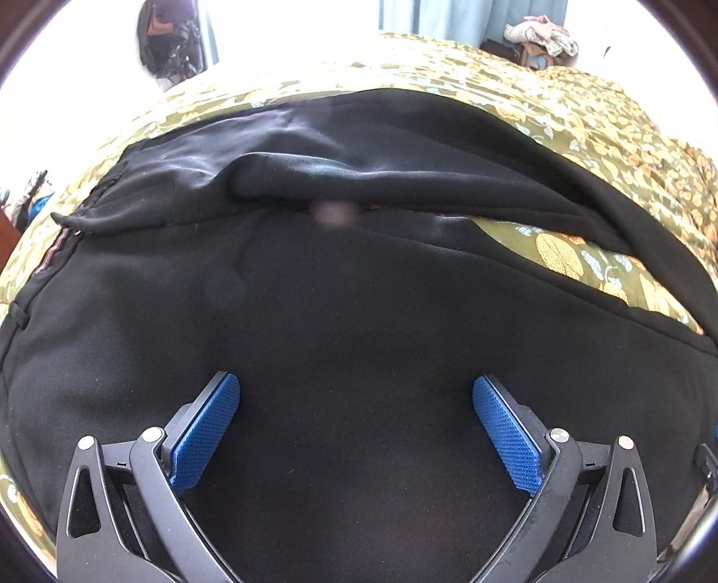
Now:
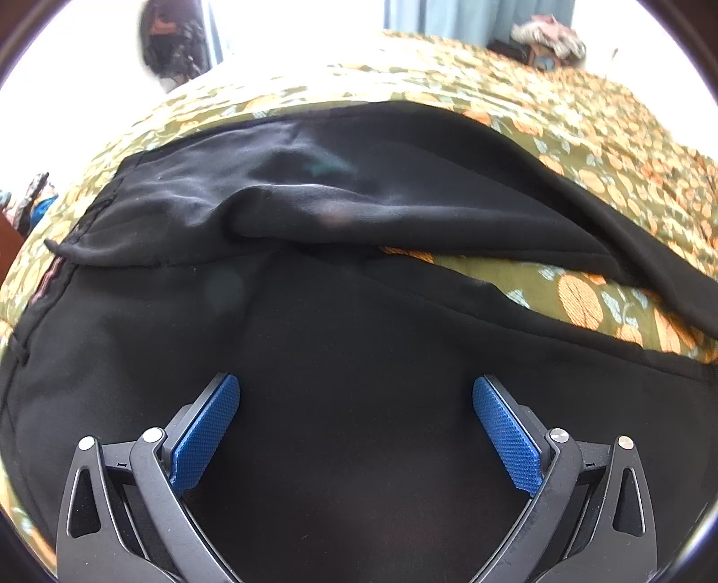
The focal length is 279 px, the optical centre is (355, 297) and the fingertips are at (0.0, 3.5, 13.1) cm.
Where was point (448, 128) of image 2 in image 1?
[433, 111]
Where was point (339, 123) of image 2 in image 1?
[331, 110]
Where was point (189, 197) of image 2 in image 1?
[194, 169]
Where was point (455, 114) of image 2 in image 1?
[440, 97]
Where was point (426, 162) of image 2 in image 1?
[409, 138]
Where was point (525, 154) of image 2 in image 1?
[506, 127]
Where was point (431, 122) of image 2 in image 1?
[417, 106]
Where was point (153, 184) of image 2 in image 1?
[158, 162]
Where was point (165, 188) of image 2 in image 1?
[170, 163]
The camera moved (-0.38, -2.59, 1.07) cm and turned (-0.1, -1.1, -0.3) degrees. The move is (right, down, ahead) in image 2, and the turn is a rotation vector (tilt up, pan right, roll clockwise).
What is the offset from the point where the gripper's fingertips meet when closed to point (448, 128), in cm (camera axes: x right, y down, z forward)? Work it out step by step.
In image 1: (433, 111)
Lens distortion: too large to triangulate
Depth ≈ 18.1 cm
Right of the camera ≈ 7.3 cm
Down from the camera ≈ -13.3 cm
From the fingertips = (right, down, depth) − fingertips = (7.3, -13.3, 18.1) − (0.0, 3.5, 13.1) = (7.3, -16.8, 5.0) cm
Between the fingers? no
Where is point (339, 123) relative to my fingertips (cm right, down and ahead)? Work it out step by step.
In image 1: (331, 110)
Lens distortion: too large to triangulate
Depth ≈ 20.2 cm
Right of the camera ≈ -1.4 cm
Down from the camera ≈ -14.6 cm
From the fingertips = (right, down, depth) − fingertips = (-1.4, -14.6, 20.2) − (0.0, 3.5, 13.1) = (-1.4, -18.1, 7.1) cm
Between the fingers? no
